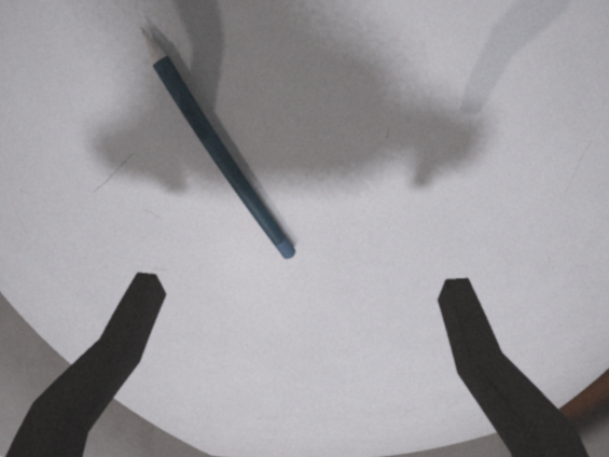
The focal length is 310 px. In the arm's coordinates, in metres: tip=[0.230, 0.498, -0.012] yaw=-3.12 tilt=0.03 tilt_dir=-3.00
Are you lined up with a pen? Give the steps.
Pen: pixel (216, 146)
Spot straight below the gripper: (301, 200)
Gap right in the image ≈ -0.032 m
Gap up in the image ≈ 0.031 m
Image right, in the arm's axes = (cos(yaw), sin(yaw)) = (cos(-3.12), sin(-3.12)) = (-1.000, -0.022)
Image up, in the arm's axes = (-sin(yaw), cos(yaw)) = (0.022, -1.000)
Move = gap right · image right + gap up · image up = -0.032 · (-1.000, -0.022) + 0.031 · (0.022, -1.000) = (0.033, -0.030) m
Target = tip + move = (0.230, 0.498) + (0.033, -0.030) = (0.263, 0.468) m
Distance to move = √(0.033² + (-0.030)²) = 0.045 m
Lined up (within 0.02 m)? 0.045 ≥ 0.02, so no
